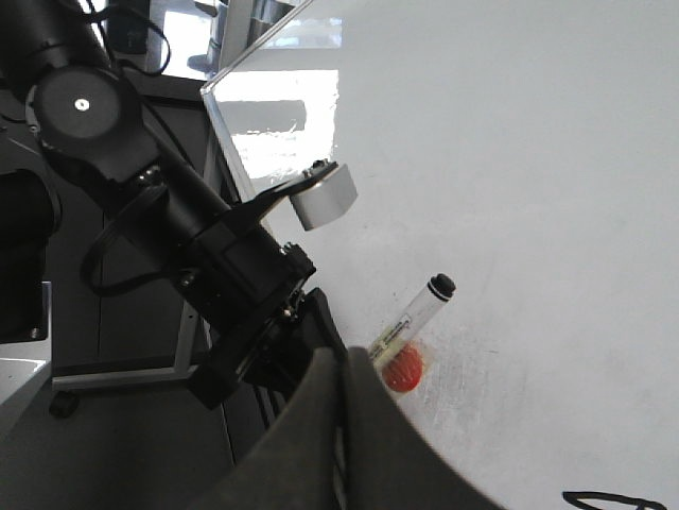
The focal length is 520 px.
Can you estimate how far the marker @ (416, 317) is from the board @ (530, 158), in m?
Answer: approx 0.194 m
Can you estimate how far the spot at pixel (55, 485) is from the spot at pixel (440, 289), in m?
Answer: approx 1.150 m
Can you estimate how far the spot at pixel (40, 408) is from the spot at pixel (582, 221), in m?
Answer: approx 1.302 m
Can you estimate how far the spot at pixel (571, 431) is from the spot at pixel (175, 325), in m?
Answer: approx 1.135 m
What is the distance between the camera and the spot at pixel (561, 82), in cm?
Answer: I'd say 44.3 cm.
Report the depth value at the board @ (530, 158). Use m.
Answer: Close to 0.428 m.
